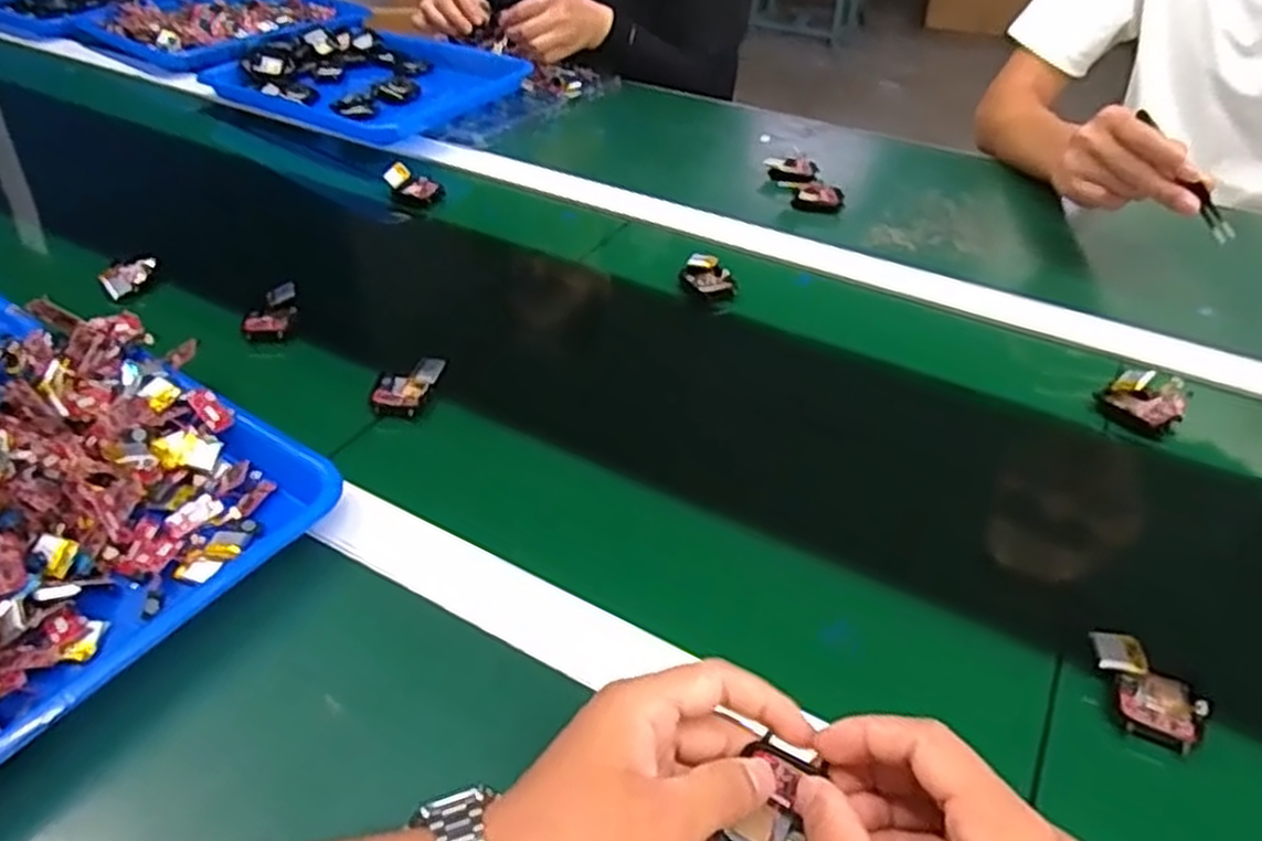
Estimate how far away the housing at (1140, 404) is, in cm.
59.2
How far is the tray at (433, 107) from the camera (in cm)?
102.6
